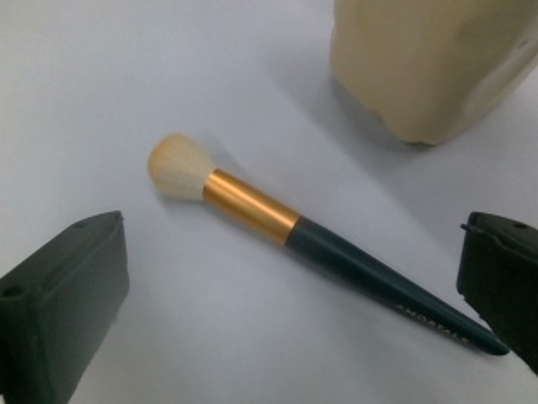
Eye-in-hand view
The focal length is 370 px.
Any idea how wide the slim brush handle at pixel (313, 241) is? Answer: 1.3 centimeters
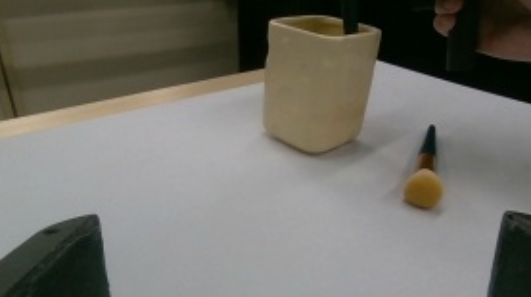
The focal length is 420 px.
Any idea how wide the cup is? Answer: 9.5 centimeters
